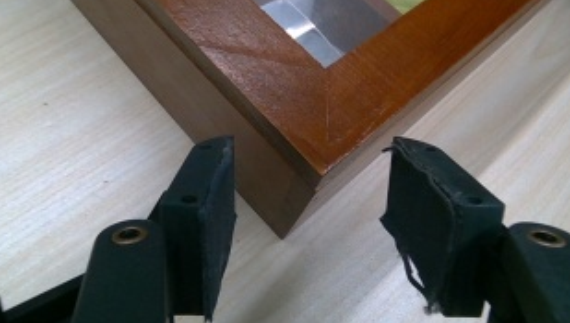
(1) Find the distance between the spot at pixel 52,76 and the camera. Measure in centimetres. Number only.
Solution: 16.0
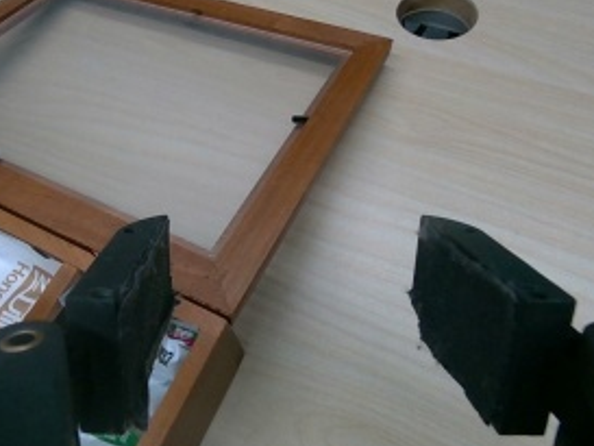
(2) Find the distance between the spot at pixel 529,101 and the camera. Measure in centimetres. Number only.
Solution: 27.4
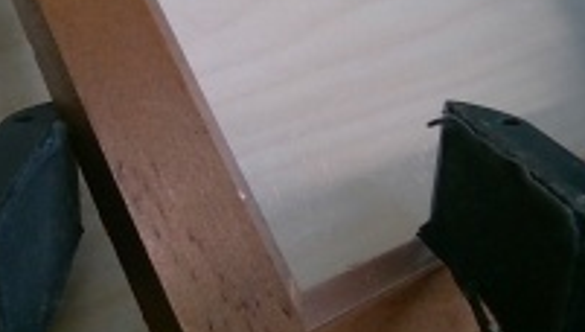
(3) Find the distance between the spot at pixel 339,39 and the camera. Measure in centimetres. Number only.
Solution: 17.7
